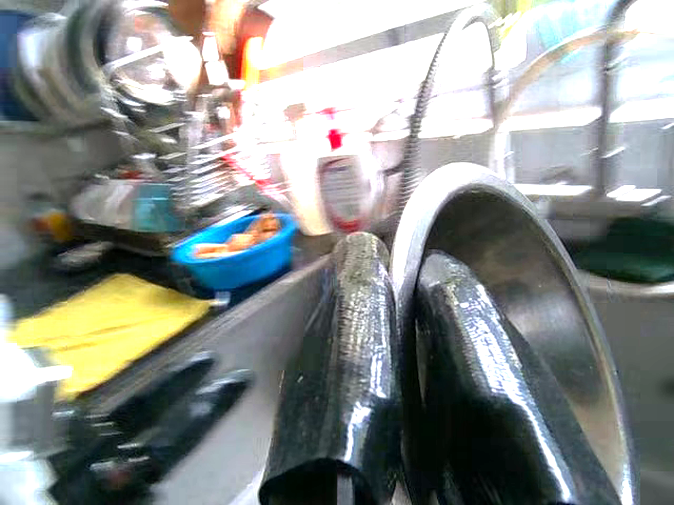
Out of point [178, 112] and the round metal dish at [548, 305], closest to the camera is the round metal dish at [548, 305].
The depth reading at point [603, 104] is 0.372m.
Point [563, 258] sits 0.169m from the camera.
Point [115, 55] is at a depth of 0.588m.
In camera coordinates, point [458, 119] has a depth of 0.547m.
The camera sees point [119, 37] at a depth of 0.579m.
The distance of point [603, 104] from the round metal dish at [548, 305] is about 0.289m.
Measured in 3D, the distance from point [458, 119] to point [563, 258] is 0.419m.
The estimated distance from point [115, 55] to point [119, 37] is 0.025m.
